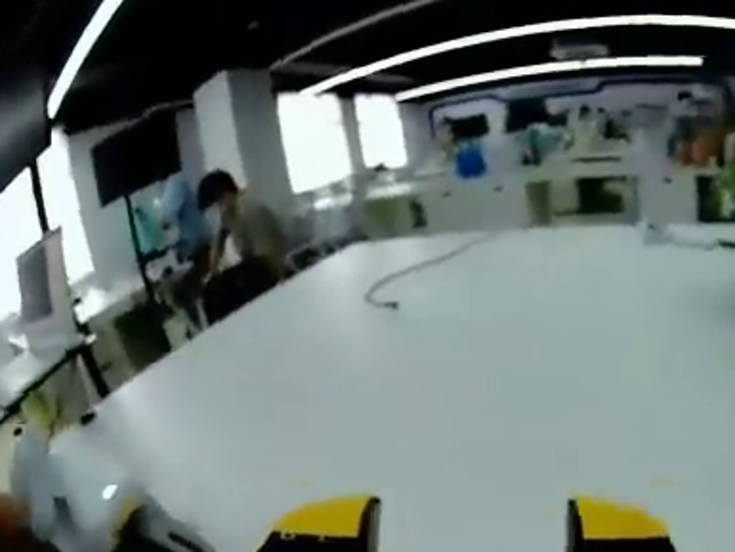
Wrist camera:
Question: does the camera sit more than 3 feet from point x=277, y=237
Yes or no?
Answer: Yes.

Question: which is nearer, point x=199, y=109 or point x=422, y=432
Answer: Point x=422, y=432, it seems.

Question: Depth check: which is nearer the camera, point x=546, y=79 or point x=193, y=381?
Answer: Point x=193, y=381.

